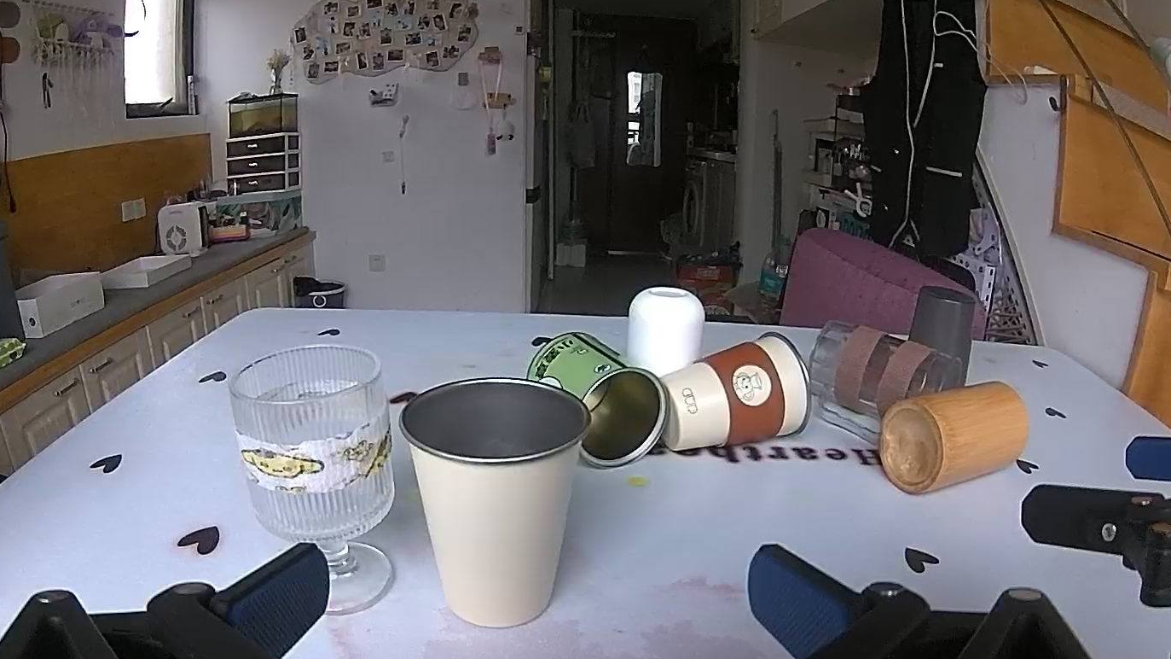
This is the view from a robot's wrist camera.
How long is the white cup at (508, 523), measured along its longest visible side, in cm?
~11.7 centimeters

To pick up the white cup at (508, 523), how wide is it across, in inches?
~2.6 inches

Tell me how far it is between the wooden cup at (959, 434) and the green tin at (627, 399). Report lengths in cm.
~24.1 centimeters

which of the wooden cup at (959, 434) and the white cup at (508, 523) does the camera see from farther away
The wooden cup

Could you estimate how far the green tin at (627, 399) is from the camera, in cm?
~45.2 centimeters

